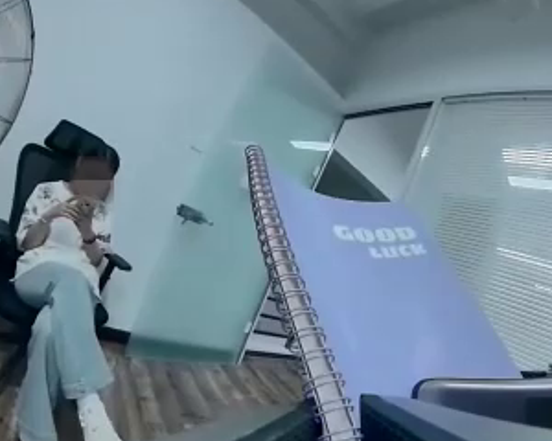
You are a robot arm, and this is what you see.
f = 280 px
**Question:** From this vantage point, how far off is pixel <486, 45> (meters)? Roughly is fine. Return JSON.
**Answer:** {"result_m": 1.38}

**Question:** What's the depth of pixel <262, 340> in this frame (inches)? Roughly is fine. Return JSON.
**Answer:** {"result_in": 98}

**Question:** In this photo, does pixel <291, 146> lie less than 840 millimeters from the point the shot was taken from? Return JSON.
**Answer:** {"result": false}

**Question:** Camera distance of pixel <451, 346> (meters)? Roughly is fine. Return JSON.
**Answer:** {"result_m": 0.13}

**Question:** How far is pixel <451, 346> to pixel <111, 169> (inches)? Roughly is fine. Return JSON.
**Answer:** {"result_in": 58}

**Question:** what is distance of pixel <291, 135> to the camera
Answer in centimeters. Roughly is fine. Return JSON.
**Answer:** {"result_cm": 209}

